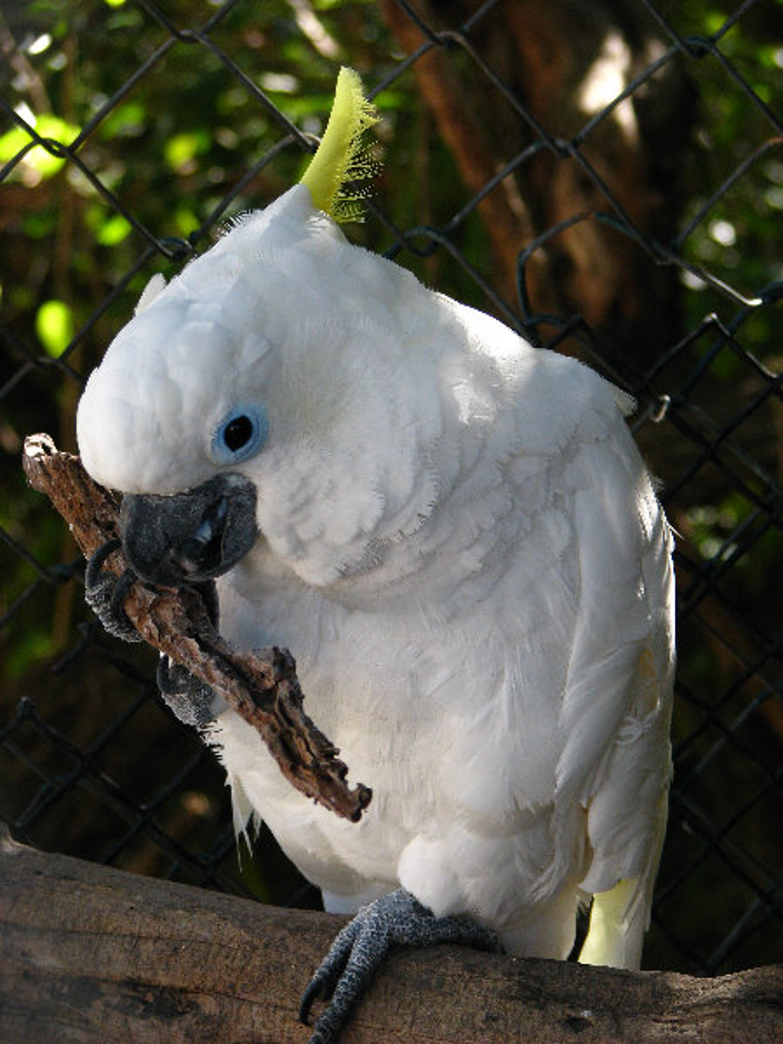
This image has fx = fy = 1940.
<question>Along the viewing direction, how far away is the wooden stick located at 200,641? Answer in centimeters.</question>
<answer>79.3 centimetres</answer>
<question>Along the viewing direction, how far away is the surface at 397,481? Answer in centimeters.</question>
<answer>80.4 centimetres</answer>
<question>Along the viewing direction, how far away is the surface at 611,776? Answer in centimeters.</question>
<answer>92.2 centimetres</answer>
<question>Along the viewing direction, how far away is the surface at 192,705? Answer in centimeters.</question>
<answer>89.5 centimetres</answer>
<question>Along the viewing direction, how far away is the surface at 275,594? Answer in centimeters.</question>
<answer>88.2 centimetres</answer>
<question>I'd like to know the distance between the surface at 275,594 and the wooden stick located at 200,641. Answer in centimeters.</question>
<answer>9.4 centimetres</answer>
